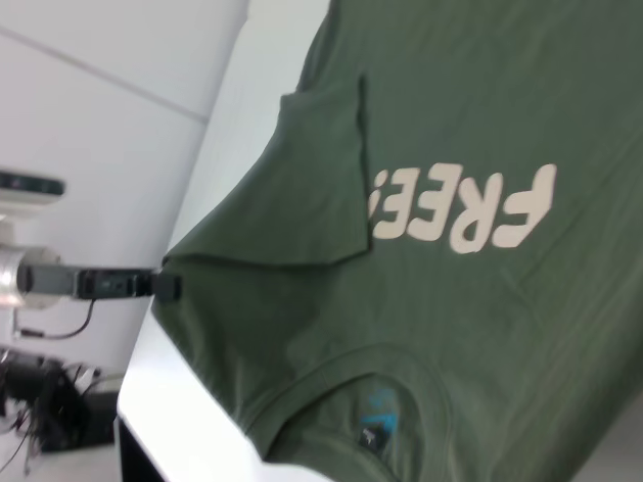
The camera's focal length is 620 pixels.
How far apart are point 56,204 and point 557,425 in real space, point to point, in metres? 0.750
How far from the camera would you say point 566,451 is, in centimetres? 28.1
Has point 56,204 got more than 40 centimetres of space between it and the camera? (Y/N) Y
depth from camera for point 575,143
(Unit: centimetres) 32.6
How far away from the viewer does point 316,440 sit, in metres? 0.429
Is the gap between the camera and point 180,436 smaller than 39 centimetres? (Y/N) N
